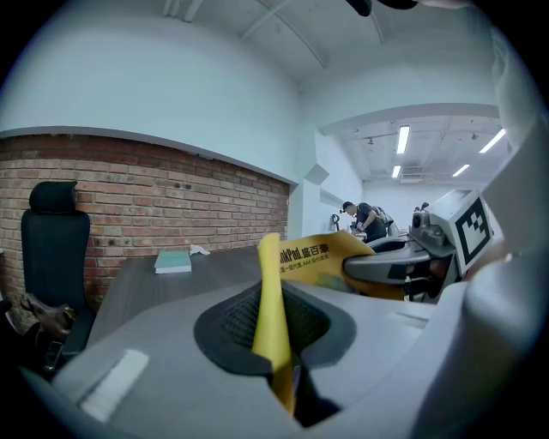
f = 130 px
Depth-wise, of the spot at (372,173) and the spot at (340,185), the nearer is the spot at (340,185).
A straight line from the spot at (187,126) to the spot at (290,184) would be 1.16 m long.
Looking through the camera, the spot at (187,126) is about 0.58 m away.
